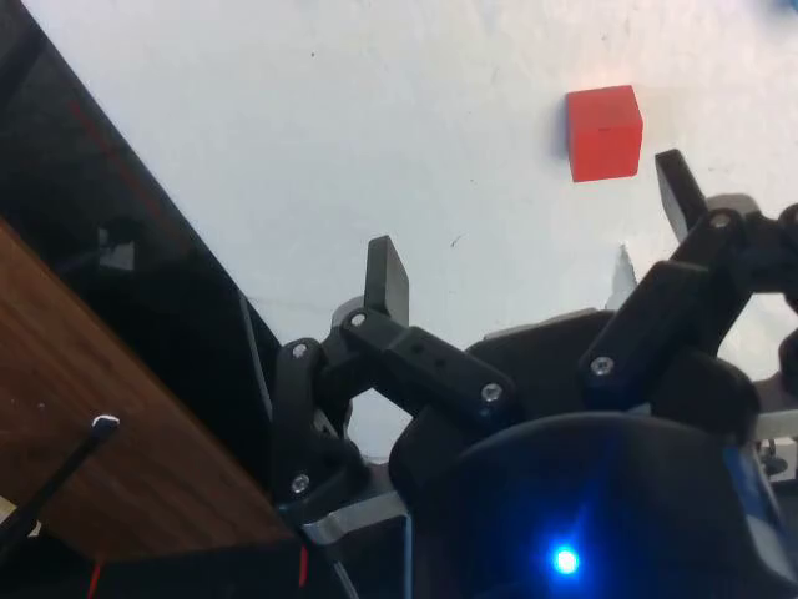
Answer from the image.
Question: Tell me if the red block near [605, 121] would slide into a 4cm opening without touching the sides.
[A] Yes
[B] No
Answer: [B]

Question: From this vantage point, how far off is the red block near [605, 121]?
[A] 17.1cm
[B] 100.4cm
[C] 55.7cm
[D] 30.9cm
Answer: [C]

